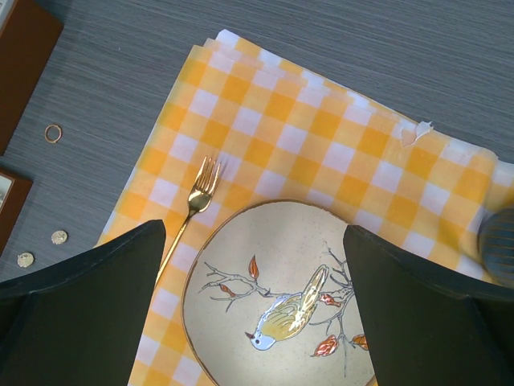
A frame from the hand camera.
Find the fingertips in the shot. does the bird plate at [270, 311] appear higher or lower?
In the shot, the bird plate at [270, 311] appears lower than the fingertips.
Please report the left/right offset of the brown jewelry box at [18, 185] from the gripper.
Roughly 10.3 inches left for the brown jewelry box at [18, 185].
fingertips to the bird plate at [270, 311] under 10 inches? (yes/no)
Yes.
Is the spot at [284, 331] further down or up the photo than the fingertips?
The spot at [284, 331] is further down in the photo.
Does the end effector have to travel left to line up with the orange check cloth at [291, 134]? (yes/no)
No.
